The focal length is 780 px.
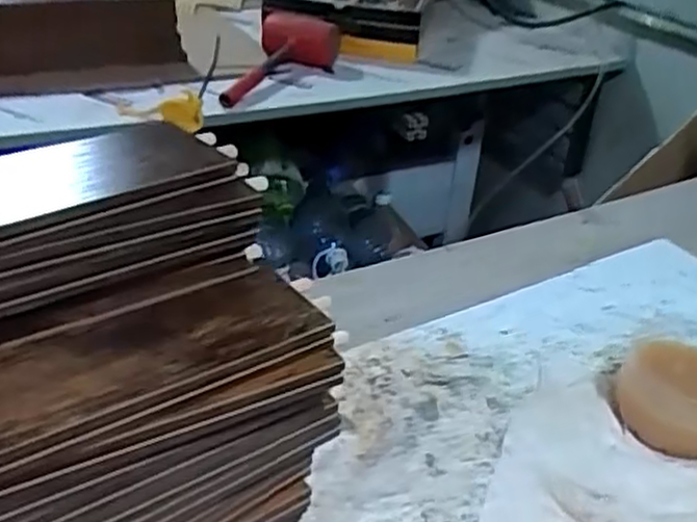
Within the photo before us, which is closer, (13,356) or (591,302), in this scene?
(13,356)

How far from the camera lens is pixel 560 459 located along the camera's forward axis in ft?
1.90

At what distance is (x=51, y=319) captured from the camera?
1.227ft

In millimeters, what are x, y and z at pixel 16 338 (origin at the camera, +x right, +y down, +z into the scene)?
(-152, 35, 366)

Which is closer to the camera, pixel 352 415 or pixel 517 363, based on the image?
pixel 352 415

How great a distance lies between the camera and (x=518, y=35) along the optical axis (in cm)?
163.6

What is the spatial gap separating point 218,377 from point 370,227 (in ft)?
4.07

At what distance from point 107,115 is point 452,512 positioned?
103.4cm

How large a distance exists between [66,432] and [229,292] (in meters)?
0.12

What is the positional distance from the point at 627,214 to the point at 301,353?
668mm

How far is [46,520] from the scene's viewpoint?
0.35m

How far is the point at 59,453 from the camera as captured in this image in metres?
0.33

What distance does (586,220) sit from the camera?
0.93 m

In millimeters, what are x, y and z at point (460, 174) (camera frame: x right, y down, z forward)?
(275, -213, 1885)

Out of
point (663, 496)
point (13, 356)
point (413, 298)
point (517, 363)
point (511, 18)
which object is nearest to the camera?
point (13, 356)

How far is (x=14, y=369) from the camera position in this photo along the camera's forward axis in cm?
35.5

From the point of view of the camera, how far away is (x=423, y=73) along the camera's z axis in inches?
58.10

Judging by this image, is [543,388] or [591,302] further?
[591,302]

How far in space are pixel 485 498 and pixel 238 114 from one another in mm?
916

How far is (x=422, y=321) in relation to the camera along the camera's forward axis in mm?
734

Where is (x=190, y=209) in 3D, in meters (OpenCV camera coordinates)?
(-0.079, -0.026, 0.392)

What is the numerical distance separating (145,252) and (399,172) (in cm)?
158.2

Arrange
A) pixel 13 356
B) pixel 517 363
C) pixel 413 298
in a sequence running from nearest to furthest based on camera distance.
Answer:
pixel 13 356 < pixel 517 363 < pixel 413 298
